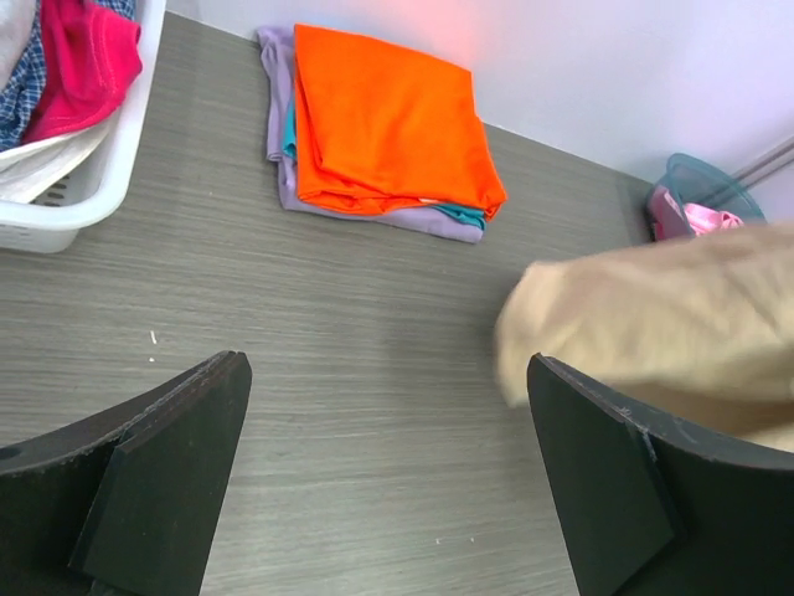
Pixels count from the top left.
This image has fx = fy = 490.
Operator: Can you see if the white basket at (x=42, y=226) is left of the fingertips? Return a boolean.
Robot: true
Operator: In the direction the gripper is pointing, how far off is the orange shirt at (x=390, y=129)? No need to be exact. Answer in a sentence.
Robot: Projected onto the approach axis, the distance from the fingertips to the orange shirt at (x=390, y=129) comes to 38cm.
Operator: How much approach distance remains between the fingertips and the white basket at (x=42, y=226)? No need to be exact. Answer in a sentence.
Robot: In the gripper's forward direction, the gap from the tips to the white basket at (x=42, y=226) measures 12cm.
